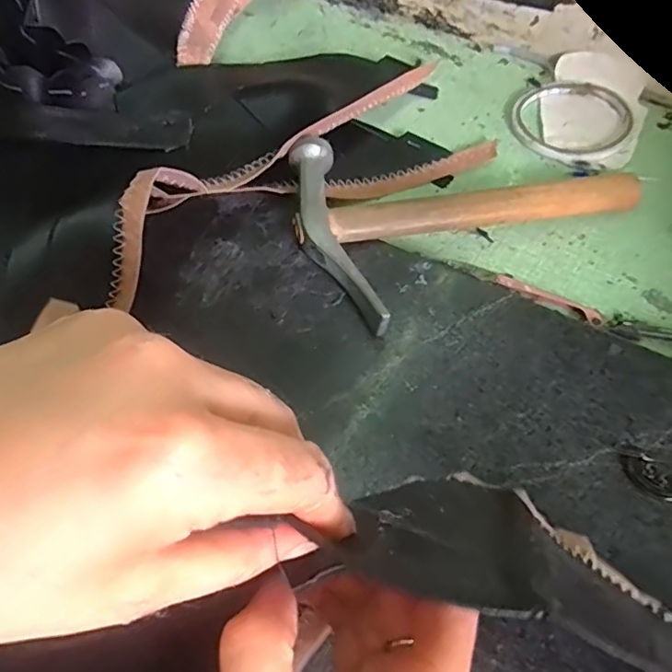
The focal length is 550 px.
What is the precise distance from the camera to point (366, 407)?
0.992ft

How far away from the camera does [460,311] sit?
32.8 cm

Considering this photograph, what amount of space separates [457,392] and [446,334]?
36mm

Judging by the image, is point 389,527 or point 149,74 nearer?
point 389,527

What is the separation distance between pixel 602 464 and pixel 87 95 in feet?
1.236

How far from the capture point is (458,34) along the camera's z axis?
48.6cm

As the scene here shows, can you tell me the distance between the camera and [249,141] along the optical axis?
385mm

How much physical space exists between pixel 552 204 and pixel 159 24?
325mm

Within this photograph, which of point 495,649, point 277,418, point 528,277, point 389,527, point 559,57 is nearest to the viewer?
point 277,418

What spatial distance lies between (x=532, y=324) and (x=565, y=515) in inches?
4.22

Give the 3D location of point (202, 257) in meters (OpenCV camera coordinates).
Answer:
(-0.085, -0.050, 0.350)

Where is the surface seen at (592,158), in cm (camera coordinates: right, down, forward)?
(19.1, -13.2, 41.2)

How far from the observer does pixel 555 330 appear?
31.9 cm

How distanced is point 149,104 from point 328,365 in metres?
0.219

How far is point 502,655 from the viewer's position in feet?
0.808

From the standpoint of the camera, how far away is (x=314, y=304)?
1.090 feet

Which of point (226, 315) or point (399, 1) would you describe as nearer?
point (226, 315)

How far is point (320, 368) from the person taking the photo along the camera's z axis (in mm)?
313

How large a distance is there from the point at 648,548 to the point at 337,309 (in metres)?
0.201

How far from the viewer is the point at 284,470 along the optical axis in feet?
0.429

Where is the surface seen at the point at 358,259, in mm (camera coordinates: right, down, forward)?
(14, -48, 348)

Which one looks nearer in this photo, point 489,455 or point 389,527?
point 389,527

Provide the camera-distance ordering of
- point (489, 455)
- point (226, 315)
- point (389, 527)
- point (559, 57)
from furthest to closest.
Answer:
point (559, 57), point (226, 315), point (489, 455), point (389, 527)
